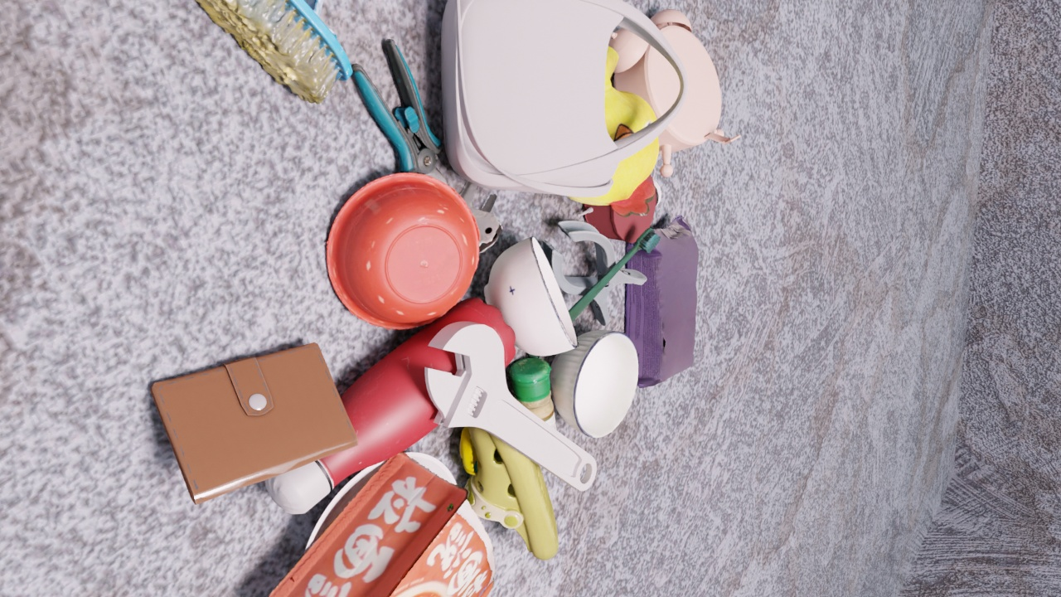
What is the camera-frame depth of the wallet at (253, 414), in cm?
53.1
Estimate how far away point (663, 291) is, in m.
0.914
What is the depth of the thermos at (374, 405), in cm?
62.4
